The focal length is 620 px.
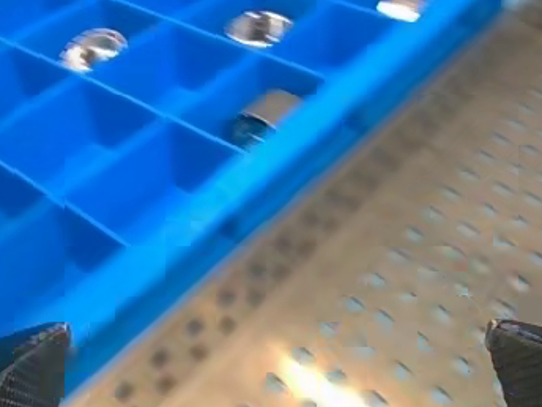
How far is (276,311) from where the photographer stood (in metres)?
0.229

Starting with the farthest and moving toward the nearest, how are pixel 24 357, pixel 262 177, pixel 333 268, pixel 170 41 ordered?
pixel 170 41 > pixel 333 268 > pixel 262 177 > pixel 24 357

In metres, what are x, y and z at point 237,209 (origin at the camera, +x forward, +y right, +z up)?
(0.190, -0.011, -0.002)

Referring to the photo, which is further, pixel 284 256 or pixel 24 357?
pixel 284 256

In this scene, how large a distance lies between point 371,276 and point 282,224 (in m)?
0.053

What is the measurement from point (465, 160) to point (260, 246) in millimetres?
132

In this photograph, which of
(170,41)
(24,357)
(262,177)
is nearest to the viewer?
(24,357)

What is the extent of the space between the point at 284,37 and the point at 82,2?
106 mm

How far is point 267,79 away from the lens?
282mm

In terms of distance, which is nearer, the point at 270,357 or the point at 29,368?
the point at 29,368

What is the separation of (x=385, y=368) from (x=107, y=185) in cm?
12.1

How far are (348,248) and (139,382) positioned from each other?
0.352 feet

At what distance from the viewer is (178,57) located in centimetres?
31.1

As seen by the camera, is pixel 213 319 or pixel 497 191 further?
pixel 497 191

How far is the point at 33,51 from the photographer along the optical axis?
0.938 ft

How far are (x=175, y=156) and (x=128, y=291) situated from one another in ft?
0.329

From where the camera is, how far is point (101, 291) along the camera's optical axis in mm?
166

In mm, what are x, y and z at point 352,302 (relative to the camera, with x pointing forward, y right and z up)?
(236, 30, -37)

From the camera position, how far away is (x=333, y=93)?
0.757ft

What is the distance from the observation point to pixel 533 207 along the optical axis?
27.5 cm

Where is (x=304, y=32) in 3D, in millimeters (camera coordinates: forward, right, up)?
(301, 15, 78)

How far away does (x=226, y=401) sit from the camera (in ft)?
0.667

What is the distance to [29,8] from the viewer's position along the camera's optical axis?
33.9 centimetres
